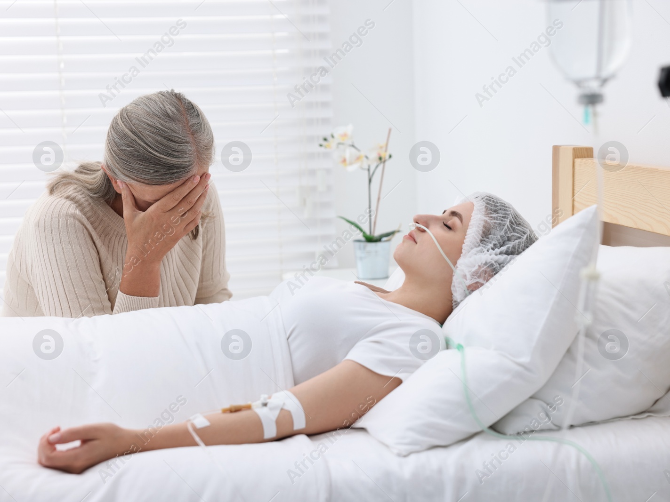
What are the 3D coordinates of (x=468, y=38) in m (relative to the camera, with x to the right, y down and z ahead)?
(0.46, -0.74, 2.01)

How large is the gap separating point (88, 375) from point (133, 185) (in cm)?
51

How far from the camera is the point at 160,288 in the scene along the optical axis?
154 cm

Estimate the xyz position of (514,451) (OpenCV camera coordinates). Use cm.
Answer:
(28, 32, 91)

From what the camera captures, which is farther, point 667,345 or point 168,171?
point 168,171

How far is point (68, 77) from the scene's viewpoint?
2.35 m

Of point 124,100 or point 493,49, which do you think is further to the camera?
point 124,100

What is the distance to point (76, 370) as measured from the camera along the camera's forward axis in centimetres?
105

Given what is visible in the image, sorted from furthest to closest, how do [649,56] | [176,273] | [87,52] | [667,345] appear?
[87,52], [176,273], [649,56], [667,345]

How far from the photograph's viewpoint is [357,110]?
8.35 feet

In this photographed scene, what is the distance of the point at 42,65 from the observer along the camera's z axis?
91.9 inches

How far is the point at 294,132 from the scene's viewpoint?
251 centimetres

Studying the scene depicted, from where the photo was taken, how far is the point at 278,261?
8.47ft

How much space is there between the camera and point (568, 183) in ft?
4.67

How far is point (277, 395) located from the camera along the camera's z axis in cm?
101

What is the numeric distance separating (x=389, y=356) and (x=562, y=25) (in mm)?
648

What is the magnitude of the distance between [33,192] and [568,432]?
2.21 meters

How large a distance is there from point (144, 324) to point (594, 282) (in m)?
0.84

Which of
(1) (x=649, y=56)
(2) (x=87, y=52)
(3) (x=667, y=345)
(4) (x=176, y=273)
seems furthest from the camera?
(2) (x=87, y=52)

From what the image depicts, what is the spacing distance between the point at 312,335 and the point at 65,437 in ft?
1.53

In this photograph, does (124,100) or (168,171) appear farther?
(124,100)

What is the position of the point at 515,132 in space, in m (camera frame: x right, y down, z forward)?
(0.54, -0.35, 1.74)

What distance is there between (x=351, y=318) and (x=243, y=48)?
1.69 meters
